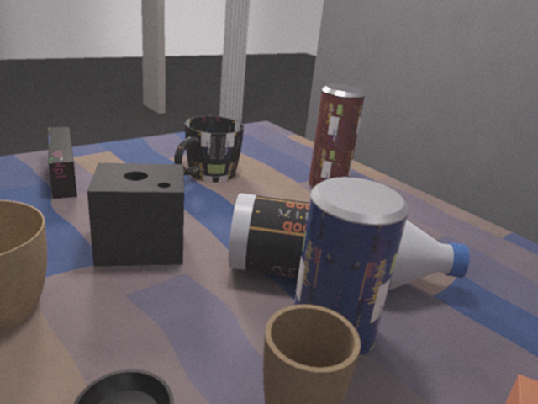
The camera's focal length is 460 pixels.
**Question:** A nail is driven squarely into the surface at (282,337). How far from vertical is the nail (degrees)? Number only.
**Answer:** 87

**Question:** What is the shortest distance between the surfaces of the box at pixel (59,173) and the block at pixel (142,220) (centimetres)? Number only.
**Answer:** 8.5

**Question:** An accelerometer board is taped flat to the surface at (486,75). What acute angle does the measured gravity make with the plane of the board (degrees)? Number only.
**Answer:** 0

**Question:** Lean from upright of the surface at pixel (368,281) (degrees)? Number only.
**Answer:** 0

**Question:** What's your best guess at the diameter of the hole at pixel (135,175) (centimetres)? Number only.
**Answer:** 2.2

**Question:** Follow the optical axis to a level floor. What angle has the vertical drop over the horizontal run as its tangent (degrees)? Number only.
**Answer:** 26

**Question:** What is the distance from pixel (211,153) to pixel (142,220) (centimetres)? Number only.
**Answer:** 19.5

